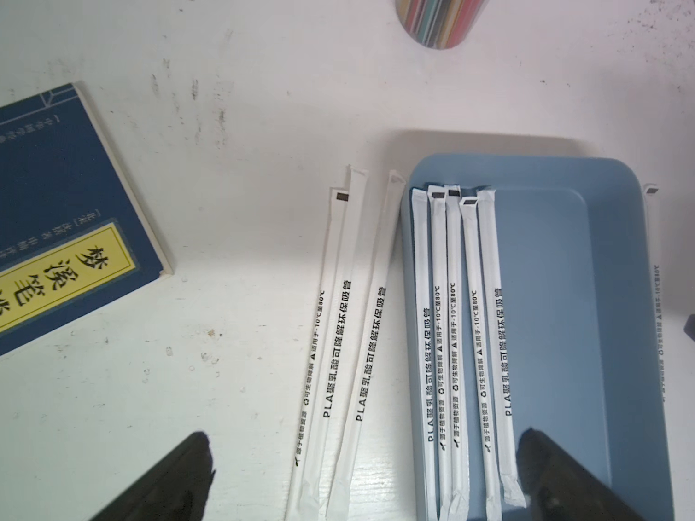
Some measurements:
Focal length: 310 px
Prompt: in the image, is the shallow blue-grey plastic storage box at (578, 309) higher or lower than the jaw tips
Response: Higher.

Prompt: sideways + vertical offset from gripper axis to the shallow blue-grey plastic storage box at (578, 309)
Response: 174 mm to the right and 56 mm down.

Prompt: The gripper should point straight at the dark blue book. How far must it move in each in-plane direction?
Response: 195 mm to the left and 17 mm up.

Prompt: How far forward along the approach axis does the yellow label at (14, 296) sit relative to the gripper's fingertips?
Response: Roughly 92 mm.

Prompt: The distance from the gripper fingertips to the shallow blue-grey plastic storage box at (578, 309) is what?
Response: Roughly 241 mm.

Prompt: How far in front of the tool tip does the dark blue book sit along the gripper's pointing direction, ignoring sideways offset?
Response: Roughly 110 mm.

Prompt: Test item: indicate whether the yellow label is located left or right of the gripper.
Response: Left.

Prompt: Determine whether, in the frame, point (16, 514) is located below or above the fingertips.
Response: Below.

